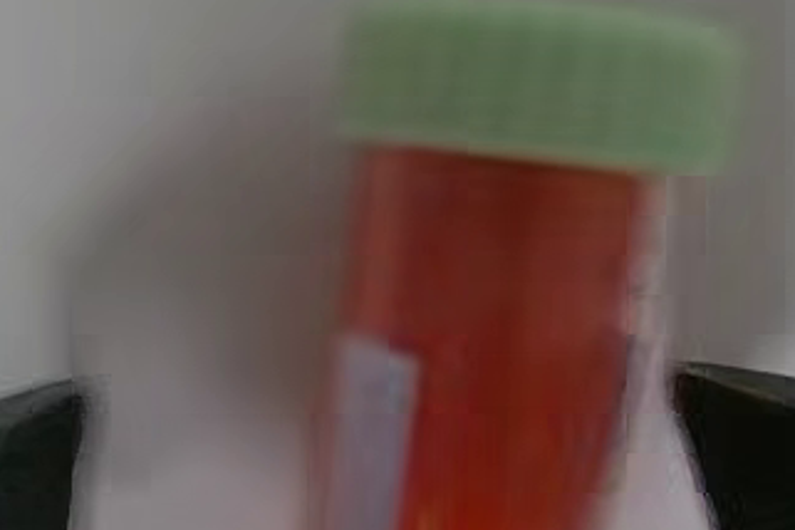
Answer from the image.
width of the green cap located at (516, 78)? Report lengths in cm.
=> 1.2 cm
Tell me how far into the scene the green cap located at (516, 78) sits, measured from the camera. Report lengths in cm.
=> It's about 7.6 cm away.
